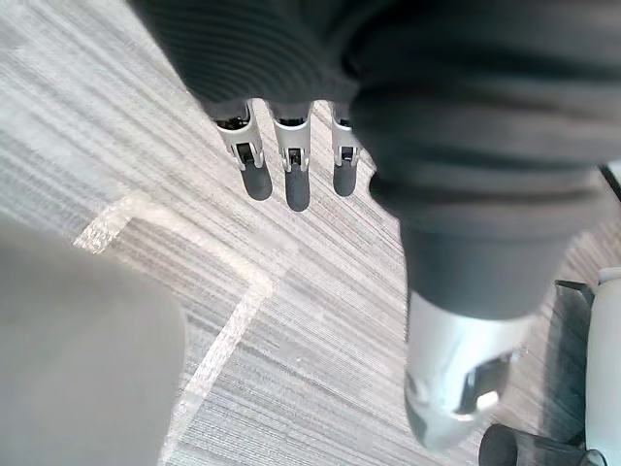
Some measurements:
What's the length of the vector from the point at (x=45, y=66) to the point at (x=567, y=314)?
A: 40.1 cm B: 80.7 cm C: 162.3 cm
C
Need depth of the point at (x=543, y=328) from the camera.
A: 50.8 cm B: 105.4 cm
B
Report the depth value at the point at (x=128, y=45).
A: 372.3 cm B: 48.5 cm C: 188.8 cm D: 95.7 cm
B
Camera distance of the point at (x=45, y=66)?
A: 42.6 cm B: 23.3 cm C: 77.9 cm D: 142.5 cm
A
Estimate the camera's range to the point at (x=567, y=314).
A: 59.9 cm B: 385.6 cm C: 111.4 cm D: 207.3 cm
C
